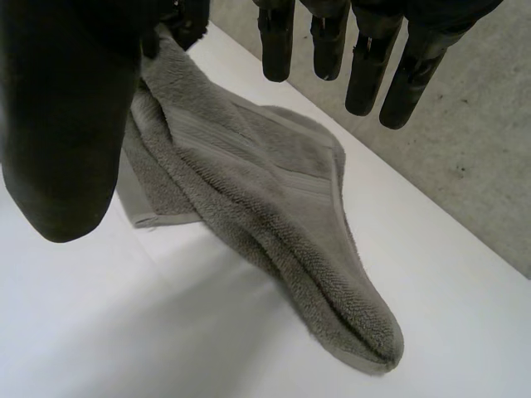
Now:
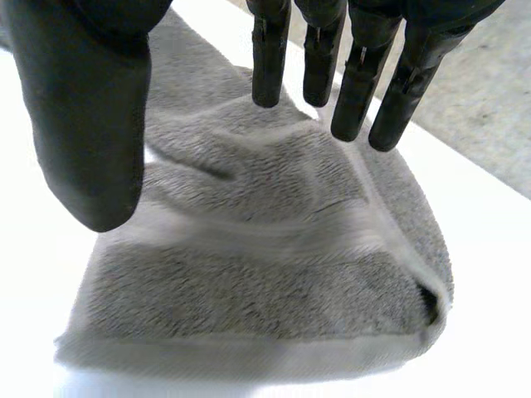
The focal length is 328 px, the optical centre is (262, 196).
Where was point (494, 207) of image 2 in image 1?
[462, 269]
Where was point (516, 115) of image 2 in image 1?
[494, 172]
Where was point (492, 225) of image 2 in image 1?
[454, 292]
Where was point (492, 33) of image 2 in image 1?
[472, 88]
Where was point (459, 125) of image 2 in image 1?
[438, 175]
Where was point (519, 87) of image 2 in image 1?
[497, 144]
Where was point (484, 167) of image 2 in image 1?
[461, 220]
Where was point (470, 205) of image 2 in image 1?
[434, 267]
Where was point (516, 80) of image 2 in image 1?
[494, 137]
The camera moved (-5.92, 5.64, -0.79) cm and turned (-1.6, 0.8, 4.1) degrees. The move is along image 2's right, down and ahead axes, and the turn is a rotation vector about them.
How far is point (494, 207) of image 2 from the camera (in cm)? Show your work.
Same point in image 1: (462, 269)
Lens distortion: small
Corrected for the turn = (462, 269) rotated by (1.6, -0.8, -4.1) degrees = (459, 245)
Parallax in y = 245 - 207 = 38 px
Pixels from centre = 245 - 196 = 49 px
Depth = (focal length * move down - pixels from centre * move ahead) / parallax = (328 * 5.64 - 49 * (-0.79)) / 38 = (1849.92 - (-38.71)) / 38 = 1888.63 / 38 = 49.7 cm
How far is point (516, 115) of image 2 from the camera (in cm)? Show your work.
Same point in image 1: (494, 172)
Lens distortion: small
Corrected for the turn = (494, 172) rotated by (1.6, -0.8, -4.1) degrees = (485, 147)
Parallax in y = 147 - 115 = 32 px
Pixels from centre = 147 - 196 = -49 px
Depth = (focal length * move down - pixels from centre * move ahead) / parallax = (328 * 5.64 - (-49) * (-0.79)) / 32 = (1849.92 - 38.71) / 32 = 1811.21 / 32 = 56.6 cm
